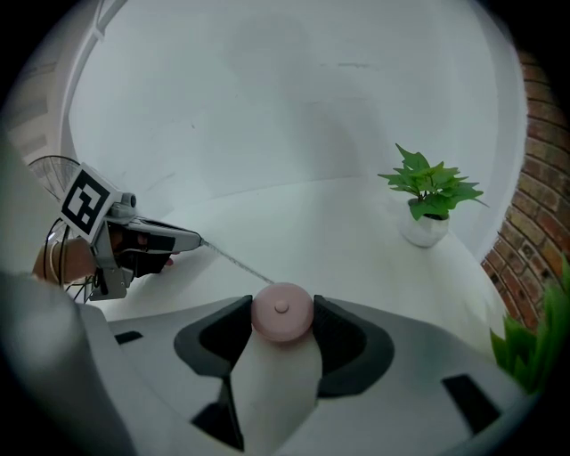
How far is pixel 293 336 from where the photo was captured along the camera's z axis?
0.085m

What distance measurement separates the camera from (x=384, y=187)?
26.5 cm

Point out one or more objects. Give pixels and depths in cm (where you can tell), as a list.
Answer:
- small round pink tape measure (282, 313): 9.3 cm
- potted green plant (429, 204)

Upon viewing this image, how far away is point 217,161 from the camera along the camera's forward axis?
36.3cm

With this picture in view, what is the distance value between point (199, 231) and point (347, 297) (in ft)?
0.992

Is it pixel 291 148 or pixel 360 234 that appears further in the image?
pixel 291 148

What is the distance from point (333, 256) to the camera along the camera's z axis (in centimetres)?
15.1

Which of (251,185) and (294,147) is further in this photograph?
(251,185)

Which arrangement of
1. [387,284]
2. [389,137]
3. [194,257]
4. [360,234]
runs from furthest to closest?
[389,137], [194,257], [360,234], [387,284]

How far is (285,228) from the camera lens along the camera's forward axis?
0.215 m

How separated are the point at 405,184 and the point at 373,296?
0.416 feet

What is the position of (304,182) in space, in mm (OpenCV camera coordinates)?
(52, -142, 372)

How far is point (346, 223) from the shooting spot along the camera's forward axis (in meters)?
0.192

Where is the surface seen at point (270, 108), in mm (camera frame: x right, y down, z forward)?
(-39, -310, 267)

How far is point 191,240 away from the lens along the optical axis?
16.9 cm

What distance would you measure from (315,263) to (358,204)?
15.2cm

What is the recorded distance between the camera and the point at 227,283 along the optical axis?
0.153 metres

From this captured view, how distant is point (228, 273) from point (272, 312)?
97 millimetres
